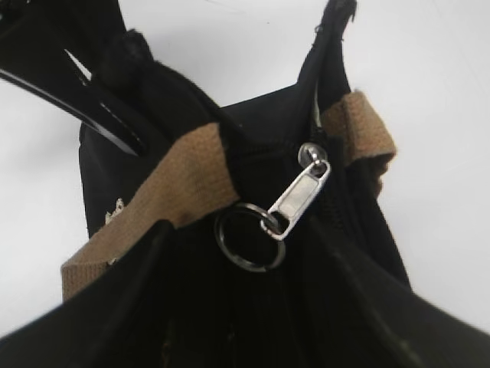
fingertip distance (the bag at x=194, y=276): 0.02 m
